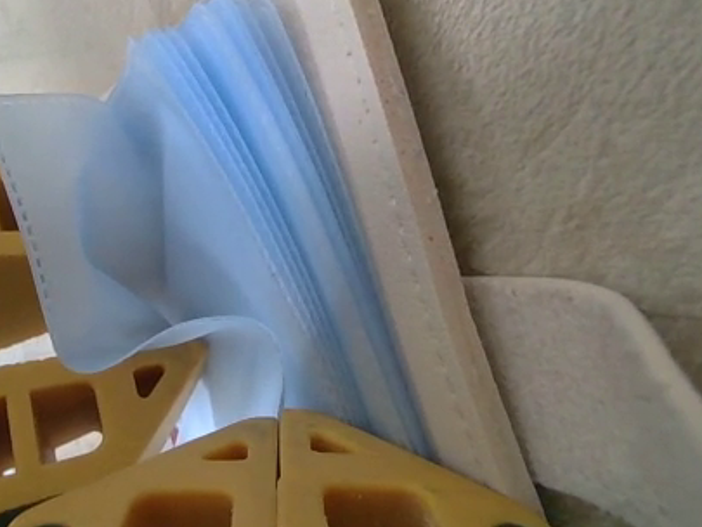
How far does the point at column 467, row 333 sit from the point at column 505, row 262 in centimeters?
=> 0.8 centimetres
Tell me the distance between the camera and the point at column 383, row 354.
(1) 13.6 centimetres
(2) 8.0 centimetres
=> 2
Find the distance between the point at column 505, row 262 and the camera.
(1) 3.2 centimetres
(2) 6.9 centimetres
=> 2
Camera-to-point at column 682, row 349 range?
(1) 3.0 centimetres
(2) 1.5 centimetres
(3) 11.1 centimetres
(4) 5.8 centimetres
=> 4
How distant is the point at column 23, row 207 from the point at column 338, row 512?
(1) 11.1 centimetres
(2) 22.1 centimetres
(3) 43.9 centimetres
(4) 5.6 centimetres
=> 4
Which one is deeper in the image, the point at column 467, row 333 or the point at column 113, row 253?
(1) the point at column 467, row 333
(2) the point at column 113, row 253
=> 2
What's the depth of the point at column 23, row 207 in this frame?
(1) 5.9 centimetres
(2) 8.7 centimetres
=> 2
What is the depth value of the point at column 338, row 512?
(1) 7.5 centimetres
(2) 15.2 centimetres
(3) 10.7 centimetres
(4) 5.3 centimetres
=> 1
